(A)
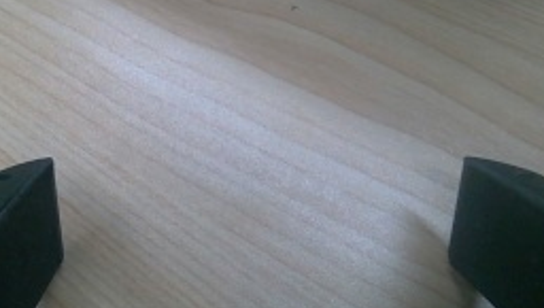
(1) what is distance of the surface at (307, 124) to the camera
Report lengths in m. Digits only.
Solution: 0.109
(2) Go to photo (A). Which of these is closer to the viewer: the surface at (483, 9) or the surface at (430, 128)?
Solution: surface at (430, 128)
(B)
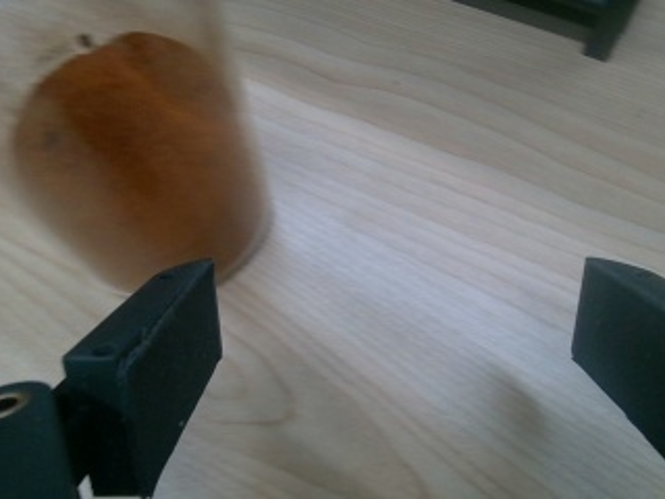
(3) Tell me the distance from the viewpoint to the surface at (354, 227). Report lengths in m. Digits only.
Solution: 0.139
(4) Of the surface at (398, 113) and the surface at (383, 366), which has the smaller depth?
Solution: surface at (383, 366)
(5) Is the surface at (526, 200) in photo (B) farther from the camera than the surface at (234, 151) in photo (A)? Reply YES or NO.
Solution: YES
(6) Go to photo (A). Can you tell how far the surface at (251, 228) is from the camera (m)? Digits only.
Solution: 0.096
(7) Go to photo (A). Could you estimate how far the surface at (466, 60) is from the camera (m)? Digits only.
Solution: 0.123
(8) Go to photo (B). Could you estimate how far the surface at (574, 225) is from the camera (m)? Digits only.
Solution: 0.134
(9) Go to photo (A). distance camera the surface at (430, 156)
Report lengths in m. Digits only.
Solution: 0.109
